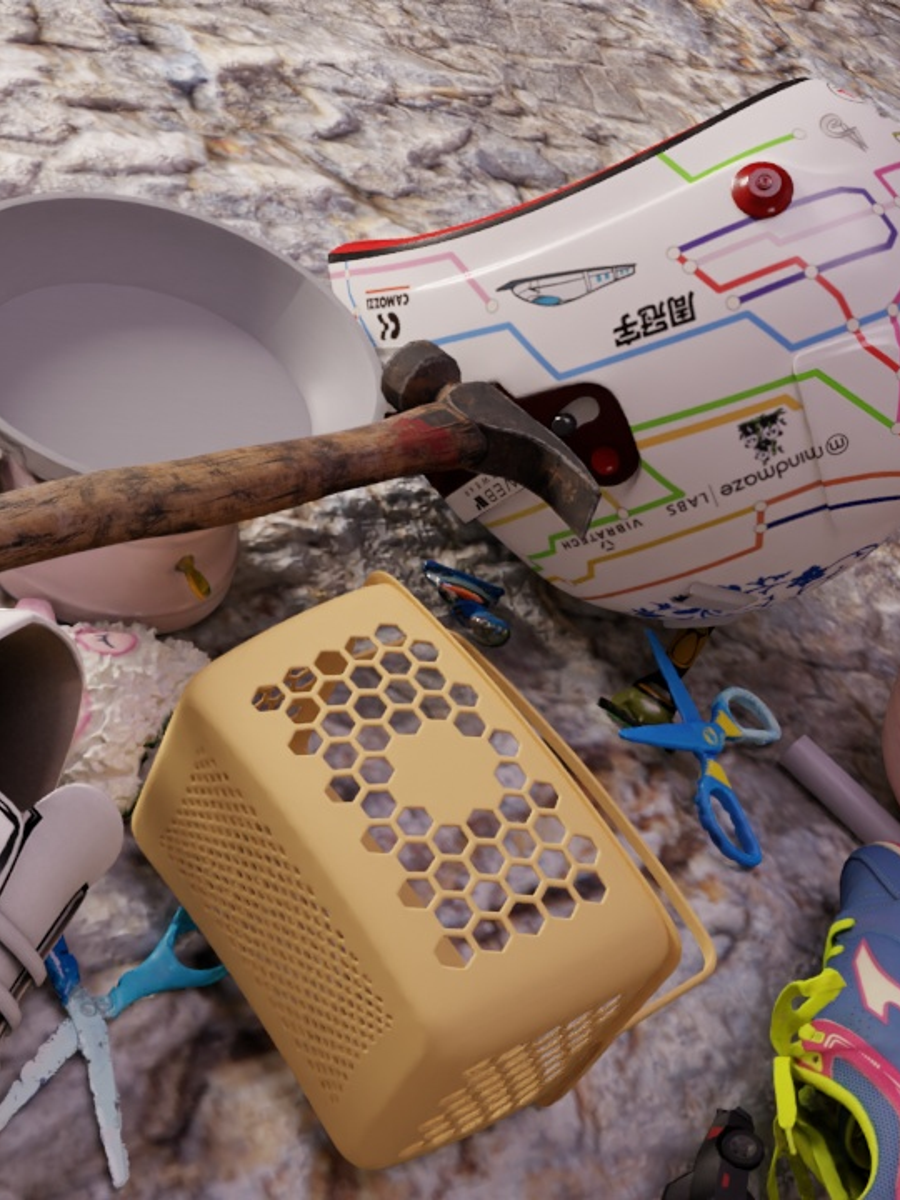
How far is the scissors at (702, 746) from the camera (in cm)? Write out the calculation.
Edges: (648, 630), (754, 867)
Actual span across the view ≈ 12.4 cm
Apparent span = sqrt((754 - 648)^2 + (867 - 630)^2) = 260 px
Focal length ≈ 1530 px
Depth = focal length * actual span / apparent span = 1530 * 12.4 / 260 = 73.0 cm
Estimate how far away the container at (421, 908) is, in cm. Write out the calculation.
Edges: (251, 636), (561, 1097)
Actual span across the view ≈ 20.5 cm
Apparent span = sqrt((561 - 251)^2 + (1097 - 636)^2) = 556 px
Depth = focal length * actual span / apparent span = 1530 * 20.5 / 556 = 56.4 cm
